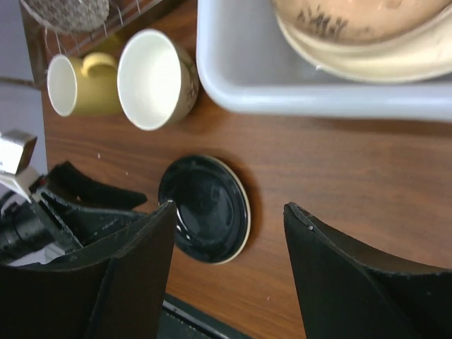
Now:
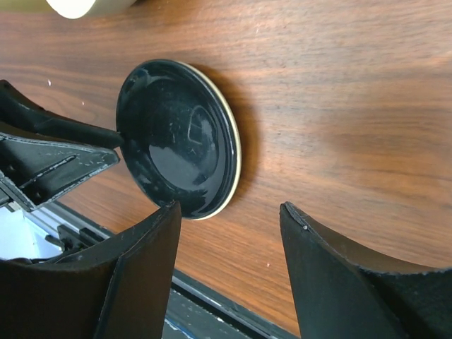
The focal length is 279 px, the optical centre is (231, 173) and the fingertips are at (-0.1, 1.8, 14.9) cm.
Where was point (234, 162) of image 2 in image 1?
[246, 222]
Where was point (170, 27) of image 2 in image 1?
[203, 133]
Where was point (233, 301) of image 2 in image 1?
[240, 331]
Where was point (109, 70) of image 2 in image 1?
[153, 153]
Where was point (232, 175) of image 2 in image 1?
[244, 231]
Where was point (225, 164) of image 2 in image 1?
[239, 224]
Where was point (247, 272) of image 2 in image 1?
[252, 305]
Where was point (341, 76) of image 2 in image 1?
[313, 174]
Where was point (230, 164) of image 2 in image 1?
[243, 224]
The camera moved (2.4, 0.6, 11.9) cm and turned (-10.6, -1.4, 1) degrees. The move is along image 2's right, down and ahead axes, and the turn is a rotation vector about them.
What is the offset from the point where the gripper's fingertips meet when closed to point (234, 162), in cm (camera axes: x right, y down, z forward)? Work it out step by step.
In image 1: (246, 222)
Lens distortion: small
Without the rotation = (246, 222) rotated by (10.6, 1.4, -1) degrees = (253, 170)
Parallax in x = 253 − 234 = 19 px
Pixels from centre = 253 − 231 = 22 px
Depth = (focal length × move right − pixels from centre × move ahead) ÷ parallax = (279 × 2.4 − 22 × 11.9) ÷ 19 = (669.6 − 261.8) ÷ 19 = 407.8 ÷ 19 = 21.5 cm
Right of the camera = (x − centre x) × depth ÷ focal length = (234 − 231) × 21.5 ÷ 279 = 0.2 cm
Down from the camera = (y − centre y) × depth ÷ focal length = (162 − 173) × 21.5 ÷ 279 = -0.8 cm
Offset = (right, down, depth) − fingertips = (0.2, -0.8, 21.5) − (-0.1, 1.8, 14.9) = (0.3, -2.6, 6.6) cm
Between the fingers? no
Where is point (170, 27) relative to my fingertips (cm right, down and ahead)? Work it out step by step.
In image 1: (203, 133)
Lens distortion: small
Without the rotation = (203, 133) rotated by (10.6, 1.4, -1) degrees = (208, 79)
Parallax in y = 79 − 27 = 52 px
Pixels from centre = 79 − 173 = -94 px
Depth = (focal length × move down − pixels from centre × move ahead) ÷ parallax = (279 × 0.6 − (-94) × 11.9) ÷ 52 = (167.4 − (-1118.6)) ÷ 52 = 1286 ÷ 52 = 24.7 cm
Right of the camera = (x − centre x) × depth ÷ focal length = (170 − 231) × 24.7 ÷ 279 = -5.4 cm
Down from the camera = (y − centre y) × depth ÷ focal length = (27 − 173) × 24.7 ÷ 279 = -12.9 cm
Offset = (right, down, depth) − fingertips = (-5.4, -12.9, 24.7) − (-0.1, 1.8, 14.9) = (-5.3, -14.7, 9.8) cm
Between the fingers? no
